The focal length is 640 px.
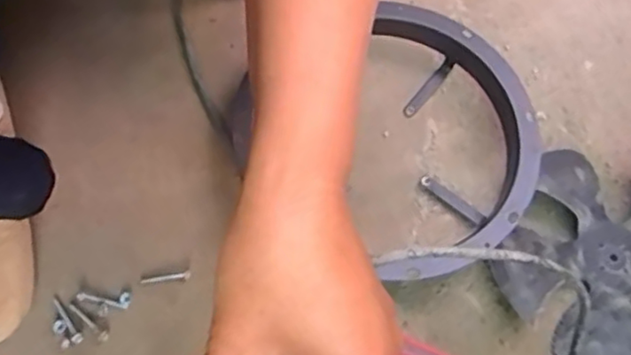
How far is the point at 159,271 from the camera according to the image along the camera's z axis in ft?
1.629

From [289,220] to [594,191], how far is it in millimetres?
376

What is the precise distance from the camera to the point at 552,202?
0.527m

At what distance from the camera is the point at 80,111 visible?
0.533 m

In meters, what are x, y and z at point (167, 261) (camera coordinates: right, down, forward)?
(-0.116, 0.065, 0.500)

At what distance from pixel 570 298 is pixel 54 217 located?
41.1 centimetres

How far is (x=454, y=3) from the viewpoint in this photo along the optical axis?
1.971ft

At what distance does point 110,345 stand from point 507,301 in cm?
30.1

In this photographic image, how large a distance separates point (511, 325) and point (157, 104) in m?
0.341

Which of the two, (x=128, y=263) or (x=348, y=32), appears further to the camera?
(x=128, y=263)

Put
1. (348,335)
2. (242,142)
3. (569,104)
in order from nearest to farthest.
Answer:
1. (348,335)
2. (242,142)
3. (569,104)

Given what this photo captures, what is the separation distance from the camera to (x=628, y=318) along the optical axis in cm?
48.3

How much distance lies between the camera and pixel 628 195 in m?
0.542

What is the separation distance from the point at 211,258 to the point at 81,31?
9.64 inches

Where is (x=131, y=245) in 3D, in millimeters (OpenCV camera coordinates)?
(-146, 53, 503)

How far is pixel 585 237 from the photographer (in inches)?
20.15

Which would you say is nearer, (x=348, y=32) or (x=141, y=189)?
(x=348, y=32)

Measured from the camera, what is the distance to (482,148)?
21.93 inches

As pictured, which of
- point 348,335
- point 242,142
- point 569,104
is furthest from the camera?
point 569,104

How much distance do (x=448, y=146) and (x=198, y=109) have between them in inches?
8.63

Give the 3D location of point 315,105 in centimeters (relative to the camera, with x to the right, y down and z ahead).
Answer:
(0.0, -2.9, 25.0)

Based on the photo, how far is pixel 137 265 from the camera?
1.633 ft

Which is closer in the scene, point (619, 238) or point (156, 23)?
point (619, 238)
